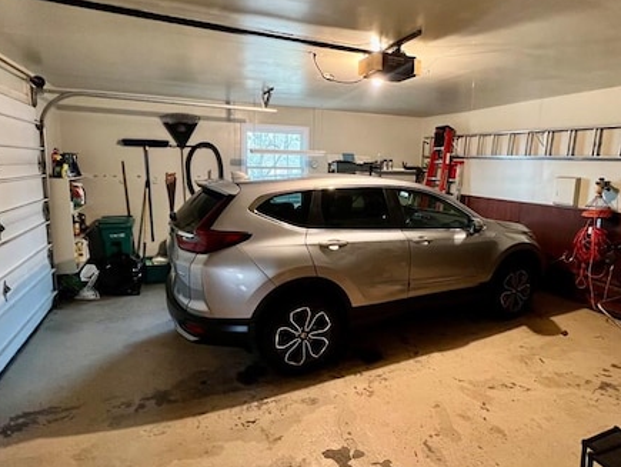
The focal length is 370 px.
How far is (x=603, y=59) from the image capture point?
2.81 metres

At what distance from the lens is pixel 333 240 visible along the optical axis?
266 cm

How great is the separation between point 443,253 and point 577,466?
1614mm

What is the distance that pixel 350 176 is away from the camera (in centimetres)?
299

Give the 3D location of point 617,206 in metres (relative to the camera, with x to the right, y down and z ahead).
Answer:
(3.32, -0.30, 3.84)

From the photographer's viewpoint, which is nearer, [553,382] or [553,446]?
[553,446]

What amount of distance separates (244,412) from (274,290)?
752mm

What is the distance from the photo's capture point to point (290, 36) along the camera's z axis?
241cm

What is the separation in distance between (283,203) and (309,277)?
0.55 metres

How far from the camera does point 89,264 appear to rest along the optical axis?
4401mm

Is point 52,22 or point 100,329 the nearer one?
point 52,22

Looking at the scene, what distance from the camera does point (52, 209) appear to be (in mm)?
3979

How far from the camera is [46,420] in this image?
2.26 m

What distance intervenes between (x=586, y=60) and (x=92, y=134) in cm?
532

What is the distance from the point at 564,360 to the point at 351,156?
12.8 feet

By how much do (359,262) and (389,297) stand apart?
0.44m

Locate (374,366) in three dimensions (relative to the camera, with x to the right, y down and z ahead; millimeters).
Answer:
(497, 1000, 2830)

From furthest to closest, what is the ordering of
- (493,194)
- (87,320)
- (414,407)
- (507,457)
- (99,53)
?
(493,194), (87,320), (99,53), (414,407), (507,457)

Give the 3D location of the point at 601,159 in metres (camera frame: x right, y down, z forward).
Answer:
(3.17, -0.82, 3.85)

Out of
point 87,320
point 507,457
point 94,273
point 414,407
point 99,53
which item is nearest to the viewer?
point 507,457

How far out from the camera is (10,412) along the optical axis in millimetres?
2332

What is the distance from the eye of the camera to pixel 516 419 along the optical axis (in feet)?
7.30
